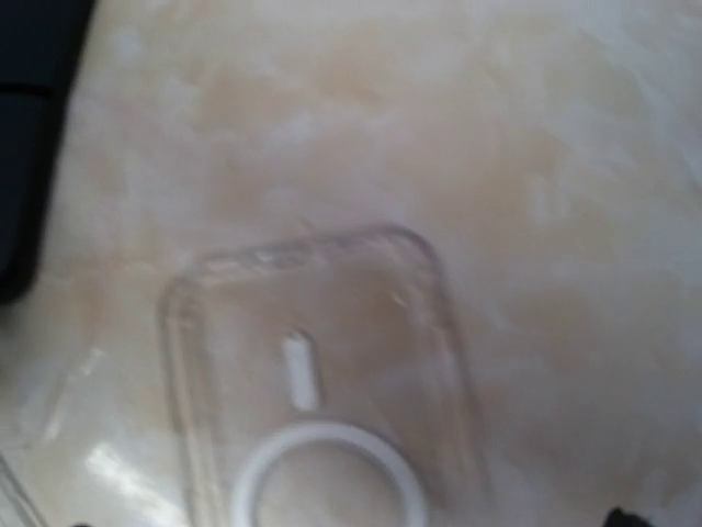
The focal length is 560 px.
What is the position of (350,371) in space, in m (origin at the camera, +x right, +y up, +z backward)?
(0.001, -0.030, -0.156)

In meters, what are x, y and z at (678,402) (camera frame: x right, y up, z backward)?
(0.092, -0.038, -0.138)

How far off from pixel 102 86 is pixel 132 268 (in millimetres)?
70

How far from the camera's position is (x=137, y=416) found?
0.164 metres

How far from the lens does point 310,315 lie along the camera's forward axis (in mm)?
160

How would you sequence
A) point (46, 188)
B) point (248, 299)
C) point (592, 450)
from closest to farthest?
point (592, 450), point (248, 299), point (46, 188)

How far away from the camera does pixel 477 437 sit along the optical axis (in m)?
0.146

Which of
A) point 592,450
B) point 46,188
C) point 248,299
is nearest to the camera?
point 592,450

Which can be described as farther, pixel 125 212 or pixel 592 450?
pixel 125 212

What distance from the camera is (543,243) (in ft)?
0.501

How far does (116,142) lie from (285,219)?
69 millimetres

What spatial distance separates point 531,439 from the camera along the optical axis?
14.4 cm

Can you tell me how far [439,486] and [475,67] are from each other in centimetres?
12.4

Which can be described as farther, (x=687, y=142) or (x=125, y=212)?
(x=125, y=212)

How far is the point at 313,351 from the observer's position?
0.519 ft

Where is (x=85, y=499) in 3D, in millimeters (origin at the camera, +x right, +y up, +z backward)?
(-84, -75, -162)

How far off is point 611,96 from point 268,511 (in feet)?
0.523

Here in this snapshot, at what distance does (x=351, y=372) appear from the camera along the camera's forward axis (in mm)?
155

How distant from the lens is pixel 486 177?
159 mm

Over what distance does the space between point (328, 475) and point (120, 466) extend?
6.7 cm

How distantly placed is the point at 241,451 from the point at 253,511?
1.8cm

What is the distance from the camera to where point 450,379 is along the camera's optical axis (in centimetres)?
15.1
